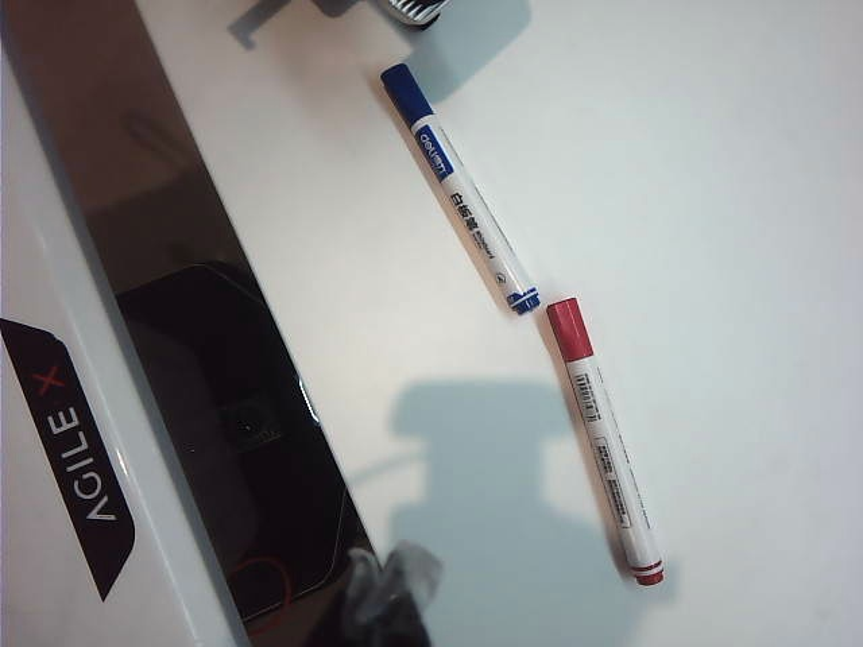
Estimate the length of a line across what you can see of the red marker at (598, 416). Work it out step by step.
Actual size ≈ 14.5 cm
Opposite edges: (561, 302), (652, 584)
Size in the image = √((652 - 561)² + (584 - 302)²) = 296 px
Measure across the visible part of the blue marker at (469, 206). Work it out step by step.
Actual size ≈ 14.5 cm
Opposite edges: (389, 68), (530, 310)
Size in the image = √((530 - 389)² + (310 - 68)²) = 280 px
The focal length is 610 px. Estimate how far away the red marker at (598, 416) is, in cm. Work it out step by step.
Distance = focal length × actual size / size in the image = 610 × 14.5 / 296 = 29.9 cm
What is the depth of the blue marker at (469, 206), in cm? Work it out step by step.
Distance = focal length × actual size / size in the image = 610 × 14.5 / 280 = 31.6 cm
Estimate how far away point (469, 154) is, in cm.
33.0
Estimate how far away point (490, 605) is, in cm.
30.9
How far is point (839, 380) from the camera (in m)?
0.33
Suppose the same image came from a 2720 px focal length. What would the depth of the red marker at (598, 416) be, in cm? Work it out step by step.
Distance = focal length × actual size / size in the image = 2720 × 14.5 / 296 = 133.2 cm
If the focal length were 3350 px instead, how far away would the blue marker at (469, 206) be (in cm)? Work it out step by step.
Distance = focal length × actual size / size in the image = 3350 × 14.5 / 280 = 173.5 cm
